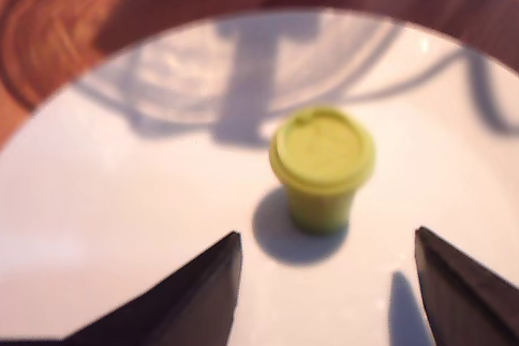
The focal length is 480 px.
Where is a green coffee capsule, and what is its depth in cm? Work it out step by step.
Location: (323, 167)
Endpoints: (271, 145), (359, 188)
Size in the image = sqrt((359 - 271)^2 + (188 - 145)^2) = 98 px
Physical size ≈ 2.8 cm
Distance from the camera = focal length * physical size / size in the image = 480 * 2.8 / 98 = 13.7 cm
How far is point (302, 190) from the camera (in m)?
0.128
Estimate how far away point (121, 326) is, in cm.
8.4
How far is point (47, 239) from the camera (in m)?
0.149
